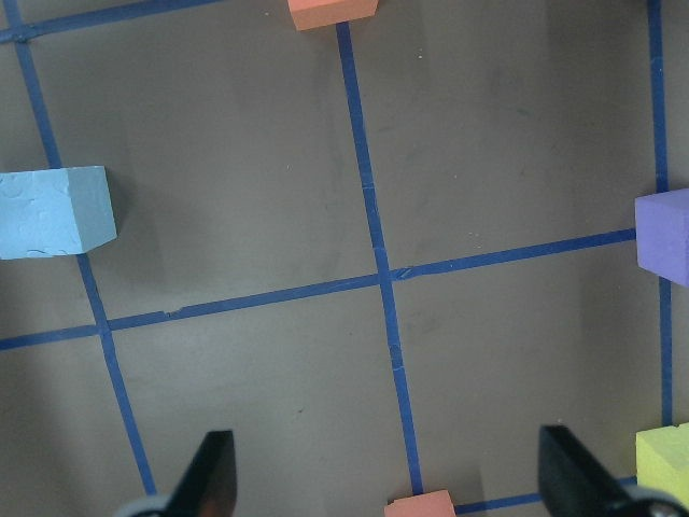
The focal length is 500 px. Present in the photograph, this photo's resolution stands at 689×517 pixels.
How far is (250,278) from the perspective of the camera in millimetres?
421

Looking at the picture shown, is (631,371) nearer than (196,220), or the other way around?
(196,220)

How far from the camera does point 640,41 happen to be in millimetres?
384

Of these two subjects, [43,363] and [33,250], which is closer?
[33,250]

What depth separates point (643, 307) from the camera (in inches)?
17.03

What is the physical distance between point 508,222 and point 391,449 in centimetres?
23.0

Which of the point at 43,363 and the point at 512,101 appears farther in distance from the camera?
the point at 43,363

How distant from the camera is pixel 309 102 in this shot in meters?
0.390

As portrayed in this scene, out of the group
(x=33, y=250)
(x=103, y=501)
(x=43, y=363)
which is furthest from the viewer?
(x=103, y=501)

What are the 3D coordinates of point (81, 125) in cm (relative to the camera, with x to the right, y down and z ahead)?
(-20.8, -10.4, 39.2)

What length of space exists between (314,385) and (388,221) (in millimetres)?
159

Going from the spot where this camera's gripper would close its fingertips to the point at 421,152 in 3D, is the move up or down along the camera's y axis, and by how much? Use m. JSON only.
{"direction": "up", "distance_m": 0.142}

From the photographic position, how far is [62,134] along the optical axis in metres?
0.393

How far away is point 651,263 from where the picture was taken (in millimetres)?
400

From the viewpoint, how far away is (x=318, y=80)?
38.6 centimetres

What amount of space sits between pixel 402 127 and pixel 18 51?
29.9 cm

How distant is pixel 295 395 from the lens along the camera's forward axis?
44.6 cm

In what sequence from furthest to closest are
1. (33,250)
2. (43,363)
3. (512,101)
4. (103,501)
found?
(103,501), (43,363), (512,101), (33,250)

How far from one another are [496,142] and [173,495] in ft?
1.175

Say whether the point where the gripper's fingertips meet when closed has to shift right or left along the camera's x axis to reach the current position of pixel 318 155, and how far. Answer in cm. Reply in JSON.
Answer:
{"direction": "left", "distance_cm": 3.5}

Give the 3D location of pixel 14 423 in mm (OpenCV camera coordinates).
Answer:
(-300, 149, 449)

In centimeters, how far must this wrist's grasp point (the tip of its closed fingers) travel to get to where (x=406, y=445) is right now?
32.2

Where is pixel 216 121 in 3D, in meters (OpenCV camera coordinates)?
(-0.102, -0.108, 0.392)

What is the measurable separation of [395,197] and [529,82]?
5.34 inches

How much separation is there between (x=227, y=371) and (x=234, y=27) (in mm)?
281

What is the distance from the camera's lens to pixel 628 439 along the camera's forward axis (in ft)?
1.513

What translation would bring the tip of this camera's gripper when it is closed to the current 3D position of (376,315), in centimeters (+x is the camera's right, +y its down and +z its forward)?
(1.4, -0.9, 27.0)
